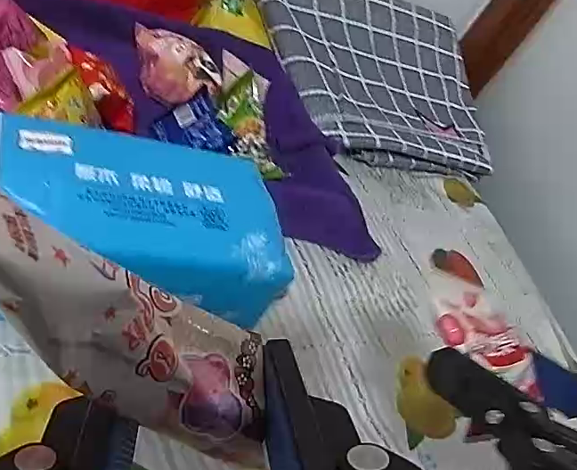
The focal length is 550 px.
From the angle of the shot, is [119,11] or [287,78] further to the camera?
[287,78]

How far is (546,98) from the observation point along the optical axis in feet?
2.329

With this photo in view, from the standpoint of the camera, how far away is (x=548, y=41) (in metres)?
0.699

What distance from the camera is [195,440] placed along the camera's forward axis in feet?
0.331

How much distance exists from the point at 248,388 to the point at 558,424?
0.113 meters

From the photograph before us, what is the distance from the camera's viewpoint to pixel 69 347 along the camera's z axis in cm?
8.1

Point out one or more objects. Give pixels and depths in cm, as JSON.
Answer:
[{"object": "blue box", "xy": [146, 212], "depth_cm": 24.6}, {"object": "folded checked cloth", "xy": [377, 61], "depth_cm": 61.2}, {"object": "purple towel", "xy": [66, 16], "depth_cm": 40.2}, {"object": "pale star-printed packet", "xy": [110, 301], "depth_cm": 8.6}]

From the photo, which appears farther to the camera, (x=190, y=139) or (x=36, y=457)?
(x=190, y=139)

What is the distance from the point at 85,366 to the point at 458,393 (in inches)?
5.78

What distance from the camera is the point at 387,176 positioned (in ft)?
1.813

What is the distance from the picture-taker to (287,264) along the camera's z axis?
0.282 metres

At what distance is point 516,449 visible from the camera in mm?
154

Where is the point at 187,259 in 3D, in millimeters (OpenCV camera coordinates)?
(-46, 12, 247)

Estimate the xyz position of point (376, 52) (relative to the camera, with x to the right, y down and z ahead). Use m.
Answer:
(0.108, -0.212, 0.615)

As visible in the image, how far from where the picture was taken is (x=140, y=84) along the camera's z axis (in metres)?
0.414

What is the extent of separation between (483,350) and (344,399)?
0.128 metres

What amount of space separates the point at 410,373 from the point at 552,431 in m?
0.213

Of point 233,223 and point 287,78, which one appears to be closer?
point 233,223
